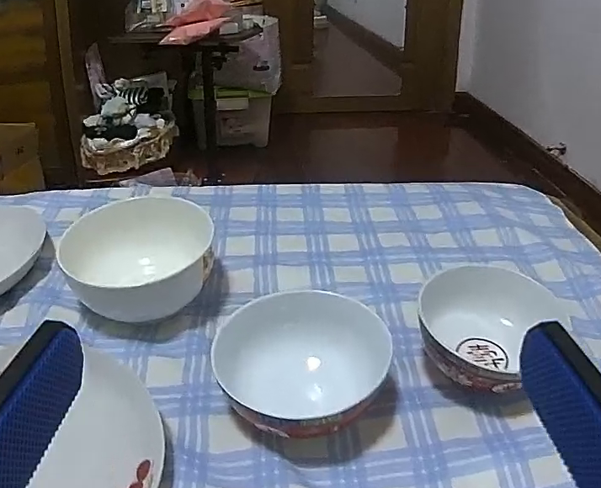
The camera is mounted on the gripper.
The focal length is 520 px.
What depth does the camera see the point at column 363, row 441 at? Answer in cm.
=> 32.3
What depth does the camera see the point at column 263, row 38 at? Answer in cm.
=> 157.5
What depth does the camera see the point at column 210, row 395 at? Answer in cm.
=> 34.8
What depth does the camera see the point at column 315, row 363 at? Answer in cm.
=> 36.2
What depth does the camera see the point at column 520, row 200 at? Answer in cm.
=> 61.8
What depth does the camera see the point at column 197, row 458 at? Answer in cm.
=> 30.4
